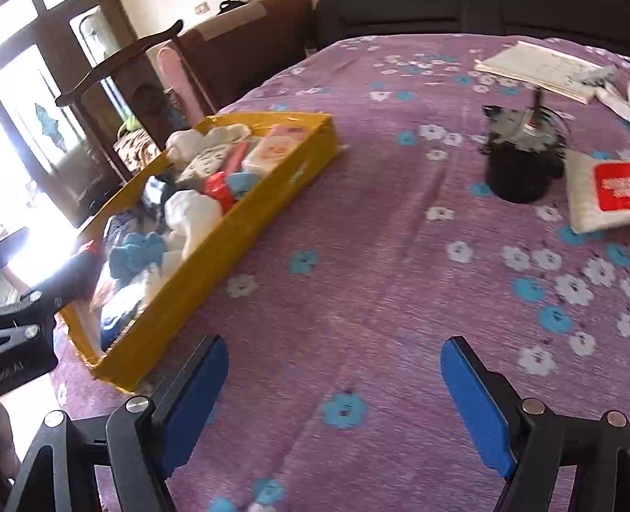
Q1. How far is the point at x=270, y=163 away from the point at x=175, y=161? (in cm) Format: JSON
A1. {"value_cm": 17.6}

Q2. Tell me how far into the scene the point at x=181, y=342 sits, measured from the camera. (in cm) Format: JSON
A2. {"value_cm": 22.6}

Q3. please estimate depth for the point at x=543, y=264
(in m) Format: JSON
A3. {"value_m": 0.174}

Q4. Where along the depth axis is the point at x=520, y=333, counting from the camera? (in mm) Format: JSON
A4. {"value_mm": 154}

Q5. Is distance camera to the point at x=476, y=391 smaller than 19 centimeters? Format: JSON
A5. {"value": true}

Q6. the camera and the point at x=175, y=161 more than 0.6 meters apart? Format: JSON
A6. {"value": false}

